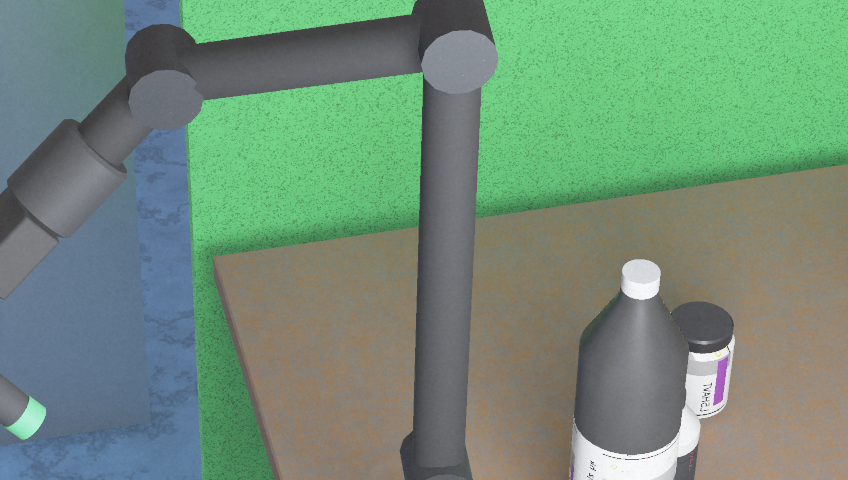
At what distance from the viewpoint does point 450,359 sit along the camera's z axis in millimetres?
1948

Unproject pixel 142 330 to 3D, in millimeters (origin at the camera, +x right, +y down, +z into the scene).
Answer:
(-391, 126, 3570)

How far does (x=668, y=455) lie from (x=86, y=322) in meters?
1.588

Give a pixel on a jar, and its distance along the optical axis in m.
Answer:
(706, 355), 2.284 m

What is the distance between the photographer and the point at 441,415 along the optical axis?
1.983 metres

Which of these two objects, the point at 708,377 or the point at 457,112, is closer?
the point at 457,112

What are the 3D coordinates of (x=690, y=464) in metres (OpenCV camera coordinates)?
(0.229, 0.193, 2.207)

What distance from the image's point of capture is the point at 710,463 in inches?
90.19

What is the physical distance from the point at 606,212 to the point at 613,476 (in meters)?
0.525

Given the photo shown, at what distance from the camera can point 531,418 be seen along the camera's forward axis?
91.80 inches

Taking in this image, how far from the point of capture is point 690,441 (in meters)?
2.186

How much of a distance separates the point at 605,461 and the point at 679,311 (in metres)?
0.262

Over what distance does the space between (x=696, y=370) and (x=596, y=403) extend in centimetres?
25.9

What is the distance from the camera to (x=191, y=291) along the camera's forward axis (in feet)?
12.841

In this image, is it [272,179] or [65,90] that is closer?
[272,179]

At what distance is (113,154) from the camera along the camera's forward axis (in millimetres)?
1852

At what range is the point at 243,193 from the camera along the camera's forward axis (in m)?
2.532

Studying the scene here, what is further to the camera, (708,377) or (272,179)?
(272,179)
